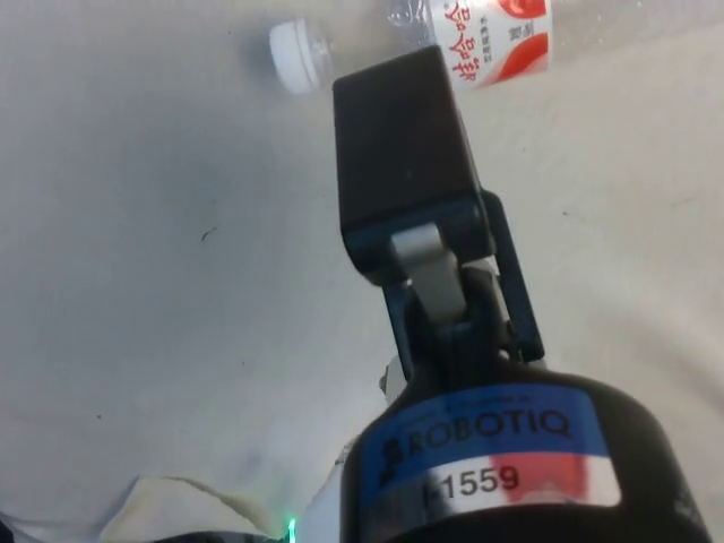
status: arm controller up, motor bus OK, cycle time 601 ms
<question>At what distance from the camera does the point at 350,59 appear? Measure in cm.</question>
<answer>36.1 cm</answer>
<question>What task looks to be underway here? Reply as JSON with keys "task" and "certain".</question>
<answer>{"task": "possibly picking up or handling a plastic bottle with a gripper", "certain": false}</answer>
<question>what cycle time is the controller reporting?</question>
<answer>The controller reports a cycle time of 601 ms.</answer>
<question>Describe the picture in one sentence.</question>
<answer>A black Robotiq gripper hangs over a pale surface, with a clear plastic bottle with a white cap and a red and white label lying at the top of the frame.</answer>
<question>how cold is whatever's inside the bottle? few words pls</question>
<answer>Can't tell from a photo.</answer>
